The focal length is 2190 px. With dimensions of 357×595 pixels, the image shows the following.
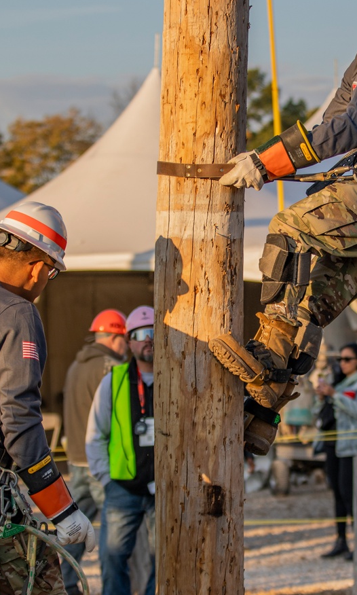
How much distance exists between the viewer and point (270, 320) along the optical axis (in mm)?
9091

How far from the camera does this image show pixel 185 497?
8794 millimetres

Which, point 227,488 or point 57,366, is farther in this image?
point 57,366

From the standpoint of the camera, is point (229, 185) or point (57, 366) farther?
point (57, 366)

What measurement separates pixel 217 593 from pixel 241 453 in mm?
582

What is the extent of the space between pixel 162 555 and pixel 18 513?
0.99 m

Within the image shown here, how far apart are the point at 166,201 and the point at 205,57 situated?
612mm

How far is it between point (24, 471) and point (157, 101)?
25581 millimetres

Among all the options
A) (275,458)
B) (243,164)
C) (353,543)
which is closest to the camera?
(243,164)

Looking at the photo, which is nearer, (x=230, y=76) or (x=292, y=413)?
(x=230, y=76)

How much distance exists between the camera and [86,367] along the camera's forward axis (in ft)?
56.4

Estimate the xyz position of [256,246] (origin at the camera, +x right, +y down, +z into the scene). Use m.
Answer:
(0.92, -0.60, 25.78)

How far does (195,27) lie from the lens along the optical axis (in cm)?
885

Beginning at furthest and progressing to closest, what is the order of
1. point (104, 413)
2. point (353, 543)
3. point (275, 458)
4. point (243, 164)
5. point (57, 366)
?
point (57, 366), point (275, 458), point (353, 543), point (104, 413), point (243, 164)

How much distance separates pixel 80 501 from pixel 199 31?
8795 mm

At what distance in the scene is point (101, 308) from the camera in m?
35.6

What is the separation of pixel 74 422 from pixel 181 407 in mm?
8589

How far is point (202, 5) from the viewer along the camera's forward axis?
29.0 feet

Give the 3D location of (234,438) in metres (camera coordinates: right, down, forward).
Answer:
(0.23, 0.57, 8.90)

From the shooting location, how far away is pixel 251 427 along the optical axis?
929cm

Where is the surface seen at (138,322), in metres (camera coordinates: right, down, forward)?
(-0.29, 0.18, 15.59)

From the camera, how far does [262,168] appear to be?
339 inches

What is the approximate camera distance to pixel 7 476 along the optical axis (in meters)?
8.04
